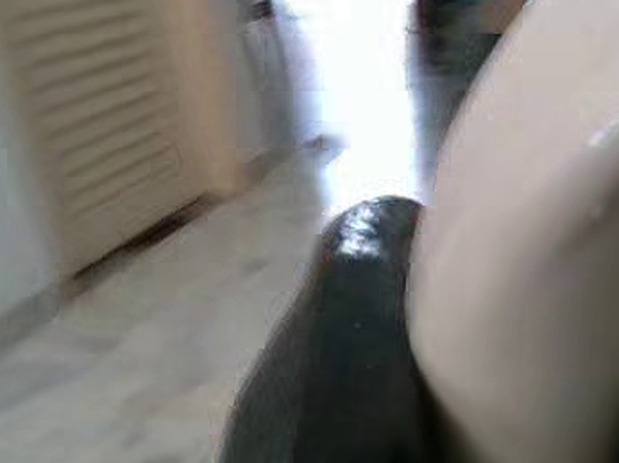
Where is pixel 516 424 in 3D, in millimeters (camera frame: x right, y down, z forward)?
(17, 16, 58)

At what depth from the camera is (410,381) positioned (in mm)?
60

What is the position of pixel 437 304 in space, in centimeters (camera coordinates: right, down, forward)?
(1.0, 0.6, 5.8)

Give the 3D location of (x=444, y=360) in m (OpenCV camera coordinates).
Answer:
(0.011, 0.011, 0.059)

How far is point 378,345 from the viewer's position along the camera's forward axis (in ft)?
0.20

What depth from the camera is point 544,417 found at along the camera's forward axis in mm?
57

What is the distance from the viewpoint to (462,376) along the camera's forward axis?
5.8 centimetres

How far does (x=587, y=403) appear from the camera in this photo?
5.7cm

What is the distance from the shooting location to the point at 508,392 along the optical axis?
5.7cm

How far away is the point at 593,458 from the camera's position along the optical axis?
0.197 feet

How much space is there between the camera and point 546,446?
59 mm

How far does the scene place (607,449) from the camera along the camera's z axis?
6.0 cm
